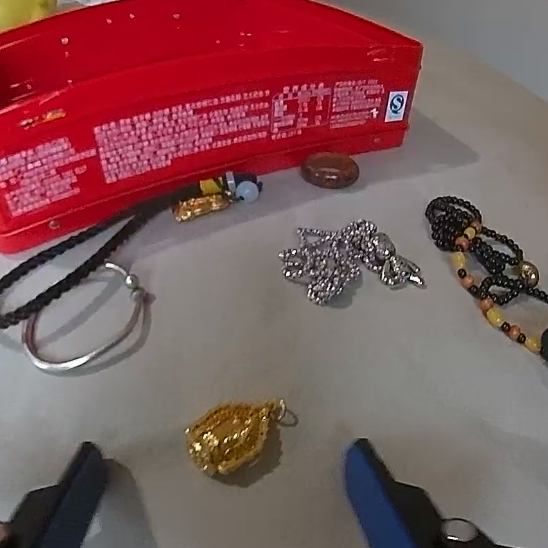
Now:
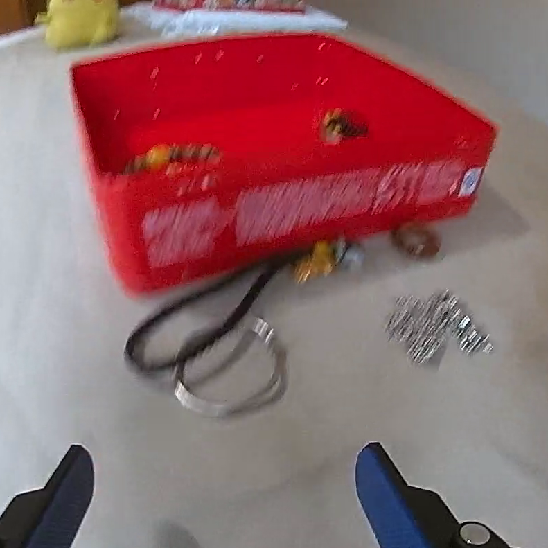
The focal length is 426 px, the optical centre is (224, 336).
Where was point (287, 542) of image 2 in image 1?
[131, 522]
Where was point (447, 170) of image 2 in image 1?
[361, 90]
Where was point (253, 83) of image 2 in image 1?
[171, 42]
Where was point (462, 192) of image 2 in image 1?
[387, 118]
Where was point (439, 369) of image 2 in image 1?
[350, 308]
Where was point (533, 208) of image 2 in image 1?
[481, 142]
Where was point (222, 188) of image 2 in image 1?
[75, 121]
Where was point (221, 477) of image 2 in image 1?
[60, 441]
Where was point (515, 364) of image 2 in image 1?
[454, 300]
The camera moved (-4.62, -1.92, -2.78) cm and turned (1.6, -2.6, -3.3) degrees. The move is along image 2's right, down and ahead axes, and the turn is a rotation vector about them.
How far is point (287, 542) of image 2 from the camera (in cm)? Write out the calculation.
In image 1: (131, 522)
Lens distortion: too large to triangulate
Depth ≈ 13.6 cm
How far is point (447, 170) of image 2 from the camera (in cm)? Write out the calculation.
In image 1: (361, 90)
Lens distortion: too large to triangulate
Depth ≈ 21.5 cm
